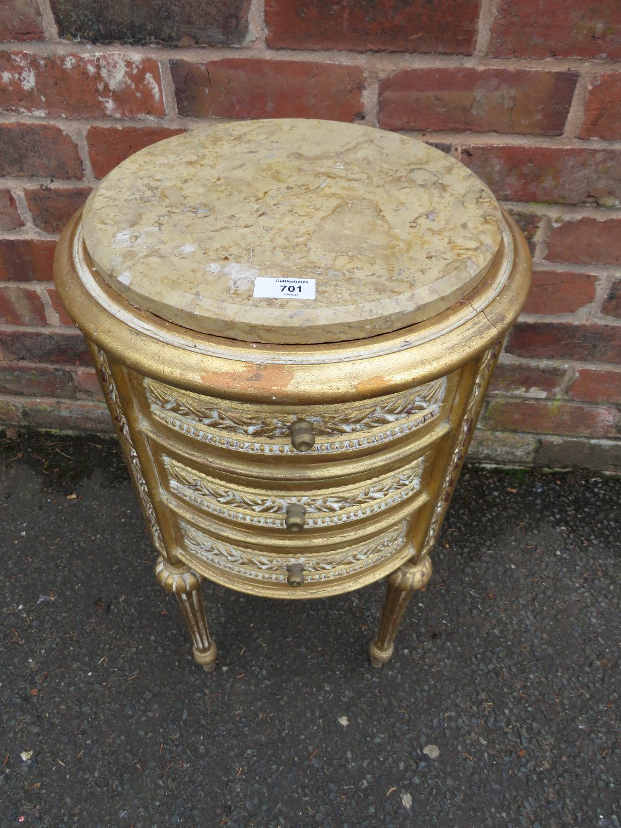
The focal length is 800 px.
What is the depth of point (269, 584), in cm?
86.5
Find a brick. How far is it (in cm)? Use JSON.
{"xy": [476, 101], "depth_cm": 95.7}
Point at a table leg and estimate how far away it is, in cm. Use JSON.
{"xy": [397, 605], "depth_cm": 99.8}
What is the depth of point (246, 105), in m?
0.990
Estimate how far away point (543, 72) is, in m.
0.926
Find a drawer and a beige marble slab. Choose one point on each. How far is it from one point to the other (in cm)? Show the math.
Drawer: pixel (279, 420), depth ≈ 66.1 cm
Beige marble slab: pixel (292, 228), depth ≈ 69.5 cm
Offset across the image ≈ 16.6 cm
Depth offset = 69.5 − 66.1 = 3.4 cm
Total distance = √(offset across the image² + depth offset²) = √(16.6² + 3.4²) = 16.9 cm
